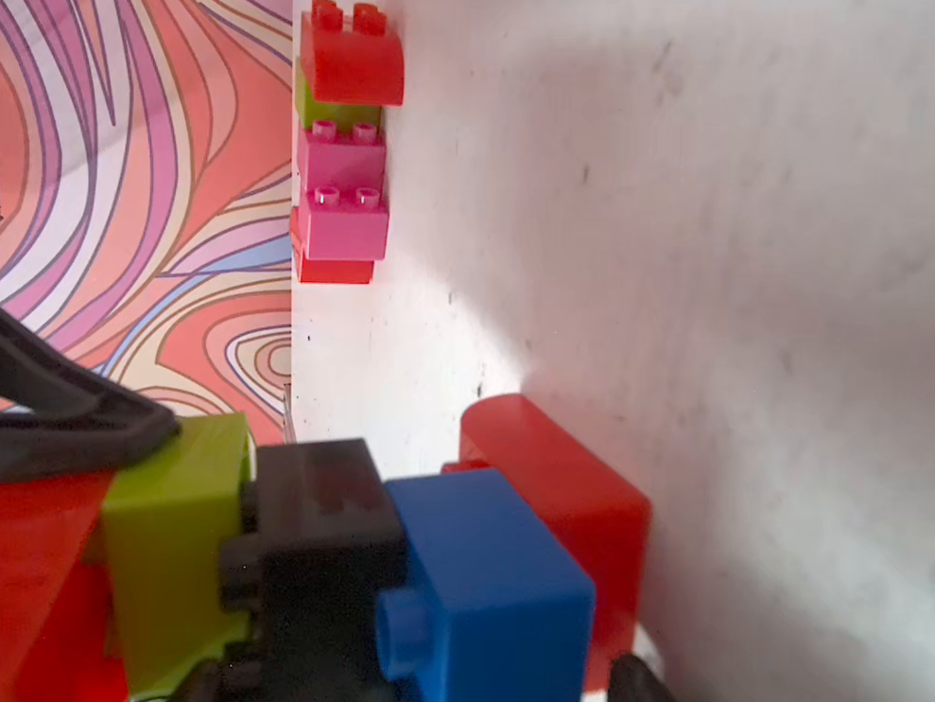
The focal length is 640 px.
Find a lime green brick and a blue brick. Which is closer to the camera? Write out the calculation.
Lime green brick: at (175, 498), depth ≈ 9.8 cm
Blue brick: at (484, 623), depth ≈ 7.2 cm
Depths: 7.2 < 9.8
Closer to the camera: blue brick
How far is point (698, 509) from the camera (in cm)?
8.9
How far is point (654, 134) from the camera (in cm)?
9.4
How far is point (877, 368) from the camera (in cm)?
6.3
